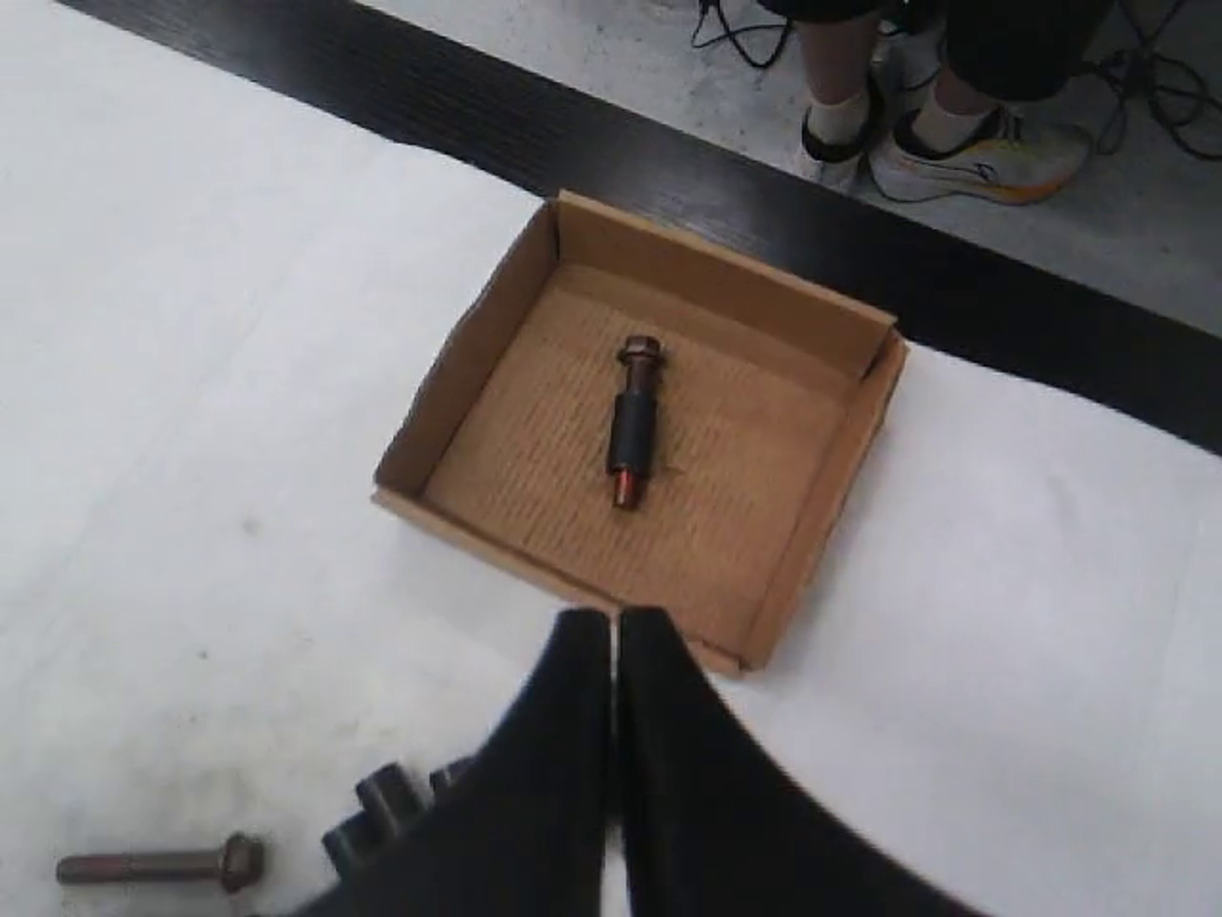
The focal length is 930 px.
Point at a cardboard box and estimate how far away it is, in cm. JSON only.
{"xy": [480, 348], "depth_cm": 40.7}
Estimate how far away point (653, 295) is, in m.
0.437
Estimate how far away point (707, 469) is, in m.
0.410
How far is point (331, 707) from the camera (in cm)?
37.8
